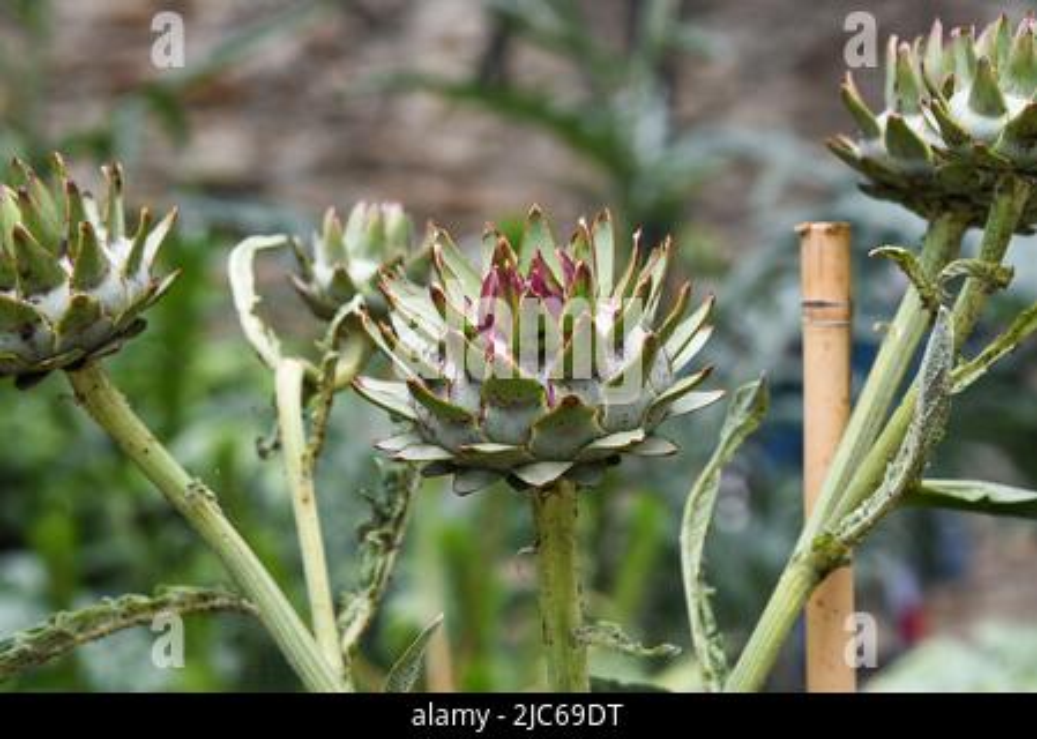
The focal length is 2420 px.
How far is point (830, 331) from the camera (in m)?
0.761
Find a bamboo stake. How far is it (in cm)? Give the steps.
Position in the image: (825, 435)
Opposite edges: (821, 222), (830, 689)
Apparent size = sqrt((830 - 821)^2 + (689 - 222)^2) = 467 px
Actual size: about 14.7 cm
Depth = focal length * actual size / apparent size = 2420 * 14.7 / 467 = 76.2 cm
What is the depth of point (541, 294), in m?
0.635
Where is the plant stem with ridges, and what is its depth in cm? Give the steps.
Position in the image: (204, 525)
Opposite edges: (81, 368), (338, 691)
Apparent size = sqrt((338 - 81)^2 + (691 - 368)^2) = 413 px
Actual size: about 11.9 cm
Depth = focal length * actual size / apparent size = 2420 * 11.9 / 413 = 69.7 cm
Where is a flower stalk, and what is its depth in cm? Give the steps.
Position in the image: (874, 451)
Opposite edges: (735, 691), (1021, 183)
Apparent size = sqrt((1021 - 735)^2 + (691 - 183)^2) = 583 px
Actual size: about 16.6 cm
Depth = focal length * actual size / apparent size = 2420 * 16.6 / 583 = 68.9 cm
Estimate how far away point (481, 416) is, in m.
0.633
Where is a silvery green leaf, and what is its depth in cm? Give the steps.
Position in the image: (700, 520)
Opposite edges: (705, 684), (737, 389)
Apparent size = sqrt((737 - 705)^2 + (684 - 389)^2) = 297 px
Actual size: about 8.9 cm
Depth = focal length * actual size / apparent size = 2420 * 8.9 / 297 = 72.5 cm
